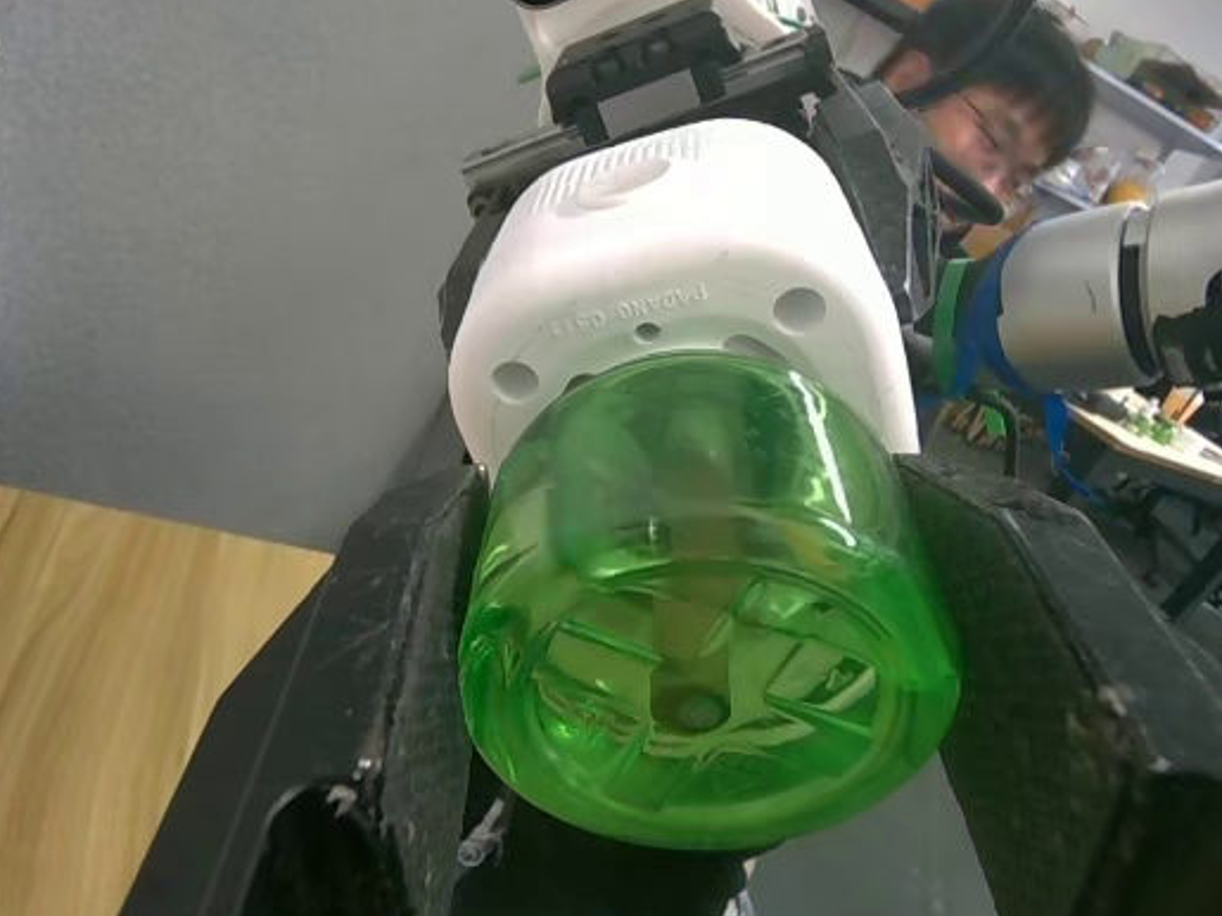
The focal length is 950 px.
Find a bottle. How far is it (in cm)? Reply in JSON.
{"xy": [696, 603], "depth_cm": 7.8}
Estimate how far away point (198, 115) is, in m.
0.600
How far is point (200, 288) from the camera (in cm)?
65.6
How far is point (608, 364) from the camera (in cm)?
10.5
